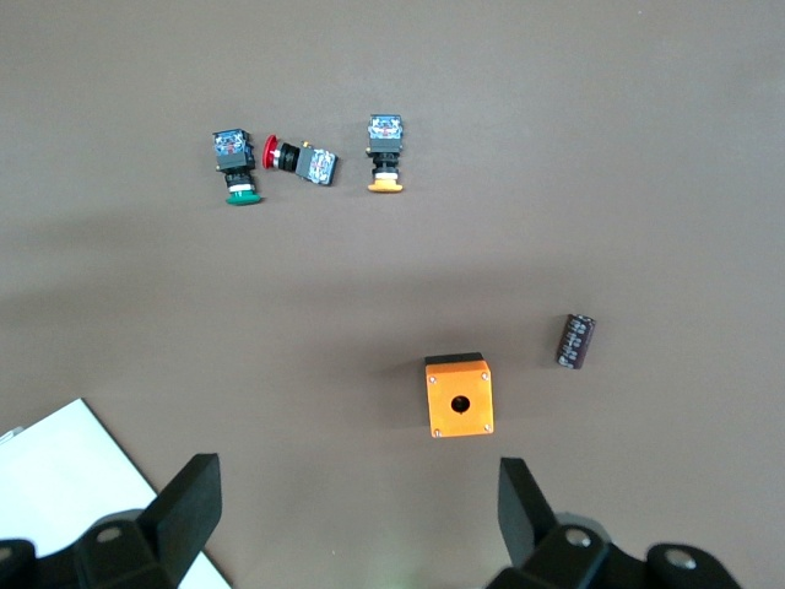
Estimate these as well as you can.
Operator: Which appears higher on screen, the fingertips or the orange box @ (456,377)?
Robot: the orange box @ (456,377)
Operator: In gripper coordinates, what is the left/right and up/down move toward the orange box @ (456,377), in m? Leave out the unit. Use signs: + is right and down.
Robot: 0.083, 0.074
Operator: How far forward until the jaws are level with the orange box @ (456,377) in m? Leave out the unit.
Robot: 0.364
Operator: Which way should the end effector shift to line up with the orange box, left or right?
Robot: right
